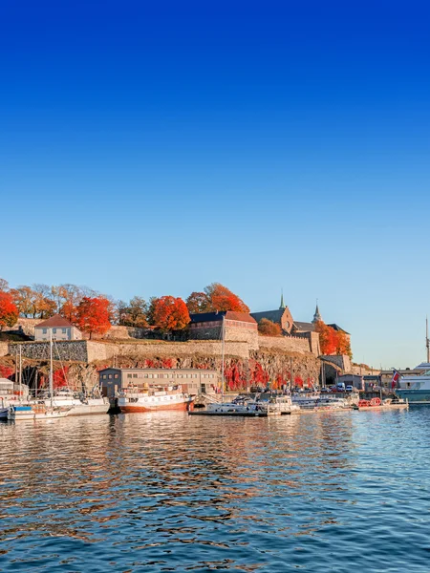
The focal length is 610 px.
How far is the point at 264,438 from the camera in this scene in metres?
53.2

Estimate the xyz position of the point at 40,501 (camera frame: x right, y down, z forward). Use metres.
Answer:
(-7.87, 9.72, 27.61)

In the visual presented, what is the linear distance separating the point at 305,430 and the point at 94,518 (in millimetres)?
40100

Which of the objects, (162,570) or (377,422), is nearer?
(162,570)

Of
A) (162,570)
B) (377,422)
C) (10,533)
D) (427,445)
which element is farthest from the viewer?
(377,422)

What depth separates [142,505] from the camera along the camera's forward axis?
88.0 feet

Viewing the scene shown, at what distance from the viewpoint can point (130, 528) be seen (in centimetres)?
2312

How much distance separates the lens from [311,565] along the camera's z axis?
18812 millimetres

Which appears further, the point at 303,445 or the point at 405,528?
the point at 303,445

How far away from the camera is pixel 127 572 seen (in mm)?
18375

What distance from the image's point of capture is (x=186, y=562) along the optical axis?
760 inches

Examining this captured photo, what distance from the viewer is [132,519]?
2439cm

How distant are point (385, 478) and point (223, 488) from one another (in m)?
9.10

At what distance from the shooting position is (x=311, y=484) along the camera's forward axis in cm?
3111

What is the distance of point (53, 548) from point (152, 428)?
43781 millimetres

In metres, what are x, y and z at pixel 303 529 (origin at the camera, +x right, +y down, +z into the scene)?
(3.29, 9.04, 22.75)

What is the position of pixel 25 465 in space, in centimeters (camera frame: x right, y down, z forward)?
(-1174, 1109, 3788)

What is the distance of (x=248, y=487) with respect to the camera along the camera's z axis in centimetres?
3062

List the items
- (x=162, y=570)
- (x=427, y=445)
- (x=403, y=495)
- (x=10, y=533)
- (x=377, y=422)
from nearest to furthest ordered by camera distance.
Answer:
(x=162, y=570) → (x=10, y=533) → (x=403, y=495) → (x=427, y=445) → (x=377, y=422)

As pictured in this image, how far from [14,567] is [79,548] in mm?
2457

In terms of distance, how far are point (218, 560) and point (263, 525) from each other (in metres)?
4.28

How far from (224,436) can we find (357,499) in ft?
89.7

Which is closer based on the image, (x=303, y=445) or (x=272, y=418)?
(x=303, y=445)
